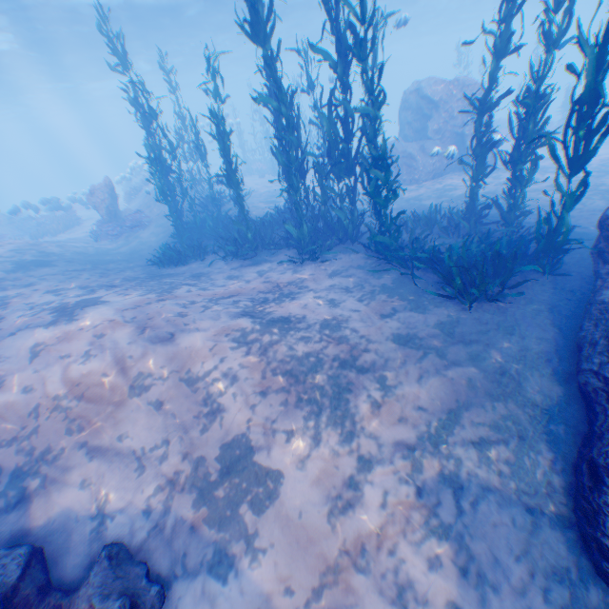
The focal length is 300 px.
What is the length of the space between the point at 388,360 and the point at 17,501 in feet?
19.2

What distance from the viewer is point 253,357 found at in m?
5.53

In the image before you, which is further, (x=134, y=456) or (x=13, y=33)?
(x=13, y=33)

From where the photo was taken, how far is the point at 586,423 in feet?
14.1

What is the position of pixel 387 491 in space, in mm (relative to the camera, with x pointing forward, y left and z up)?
(4000, -1094, -2456)

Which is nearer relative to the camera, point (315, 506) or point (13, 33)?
point (315, 506)

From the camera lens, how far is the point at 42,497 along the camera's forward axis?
4297 mm

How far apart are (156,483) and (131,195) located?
933 inches

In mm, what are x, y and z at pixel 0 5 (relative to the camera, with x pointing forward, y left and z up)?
(18359, 18331, 18044)

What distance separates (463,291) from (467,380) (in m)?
2.07

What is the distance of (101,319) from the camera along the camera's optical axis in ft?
19.7

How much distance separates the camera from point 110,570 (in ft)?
12.1

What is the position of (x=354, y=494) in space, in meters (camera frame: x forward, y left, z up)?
(4.02, -0.66, -2.50)

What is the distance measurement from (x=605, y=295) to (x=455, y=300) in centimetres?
228

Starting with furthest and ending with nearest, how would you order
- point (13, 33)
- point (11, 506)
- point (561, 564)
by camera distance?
1. point (13, 33)
2. point (11, 506)
3. point (561, 564)

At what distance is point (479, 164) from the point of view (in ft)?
26.7

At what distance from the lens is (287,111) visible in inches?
318

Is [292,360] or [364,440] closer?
[364,440]

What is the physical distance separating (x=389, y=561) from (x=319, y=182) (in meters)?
8.80

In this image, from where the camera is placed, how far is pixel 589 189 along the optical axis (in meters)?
10.8

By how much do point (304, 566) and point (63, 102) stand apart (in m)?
67.5

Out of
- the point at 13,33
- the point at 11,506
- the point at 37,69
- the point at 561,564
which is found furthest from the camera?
the point at 37,69

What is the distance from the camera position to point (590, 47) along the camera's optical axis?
4.72 metres
